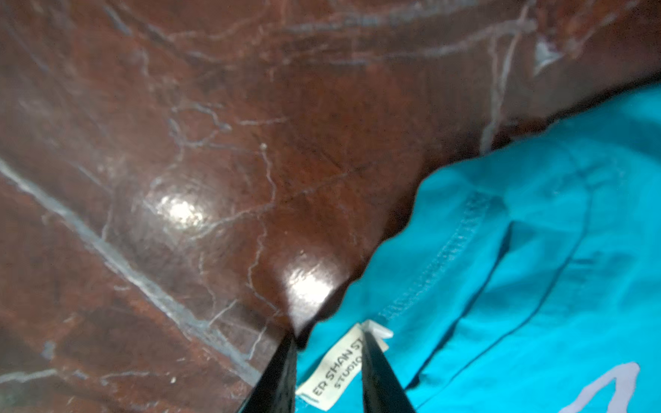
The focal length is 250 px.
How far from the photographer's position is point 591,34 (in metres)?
0.064

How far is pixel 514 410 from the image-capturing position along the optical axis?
0.131 m

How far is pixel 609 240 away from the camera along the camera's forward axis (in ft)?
0.274

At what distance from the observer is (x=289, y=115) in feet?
0.205

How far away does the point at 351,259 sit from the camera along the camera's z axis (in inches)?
3.28

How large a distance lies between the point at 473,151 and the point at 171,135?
3.19 inches

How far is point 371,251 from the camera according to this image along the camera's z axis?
83 millimetres

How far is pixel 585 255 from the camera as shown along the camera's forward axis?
8.6 centimetres

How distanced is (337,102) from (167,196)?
0.050 meters

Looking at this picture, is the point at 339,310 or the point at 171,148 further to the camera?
the point at 339,310

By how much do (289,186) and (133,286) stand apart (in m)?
0.057

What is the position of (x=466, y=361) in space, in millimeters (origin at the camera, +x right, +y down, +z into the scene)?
(56, 60, 105)

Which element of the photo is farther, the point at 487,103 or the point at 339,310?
the point at 339,310

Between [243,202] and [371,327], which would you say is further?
[371,327]

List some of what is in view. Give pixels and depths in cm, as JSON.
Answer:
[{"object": "neck label", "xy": [334, 378], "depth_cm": 10.0}]

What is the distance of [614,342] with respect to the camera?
10.8cm

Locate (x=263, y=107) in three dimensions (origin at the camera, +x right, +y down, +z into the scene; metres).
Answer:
(-0.016, -0.023, 0.061)
